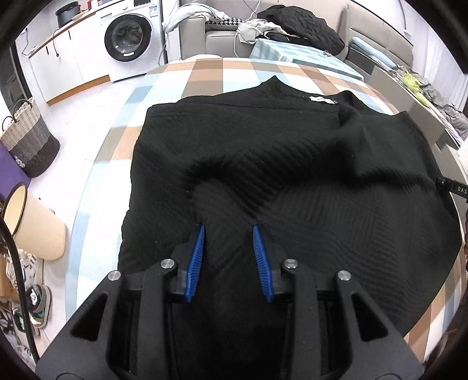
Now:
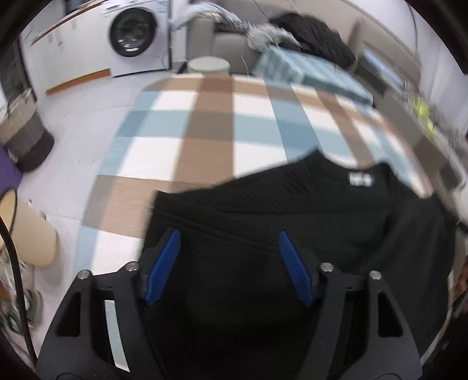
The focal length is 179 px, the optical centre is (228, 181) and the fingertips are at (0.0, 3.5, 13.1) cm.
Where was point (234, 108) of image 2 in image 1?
[223, 78]
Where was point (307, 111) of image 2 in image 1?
[289, 77]
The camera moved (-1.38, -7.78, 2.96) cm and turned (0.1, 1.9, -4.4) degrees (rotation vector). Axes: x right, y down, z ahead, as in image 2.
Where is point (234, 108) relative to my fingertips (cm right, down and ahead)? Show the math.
Match in image 1: (223, 78)
Lens distortion: too large to triangulate
Estimated depth ≈ 25.4 cm
Right of the camera ≈ 0.9 cm
Down from the camera ≈ -11.1 cm
Offset = (right, down, depth) − fingertips = (0.9, -11.1, 25.4) − (0.0, 3.5, 13.1) = (0.9, -14.6, 12.3) cm
Between the fingers? no
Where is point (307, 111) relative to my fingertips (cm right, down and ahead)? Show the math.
Match in image 1: (289, 77)
Lens distortion: too large to triangulate
Estimated depth ≈ 28.2 cm
Right of the camera ≈ 14.4 cm
Down from the camera ≈ -12.7 cm
Offset = (right, down, depth) − fingertips = (14.4, -12.7, 28.2) − (0.0, 3.5, 13.1) = (14.4, -16.2, 15.1) cm
Between the fingers? no
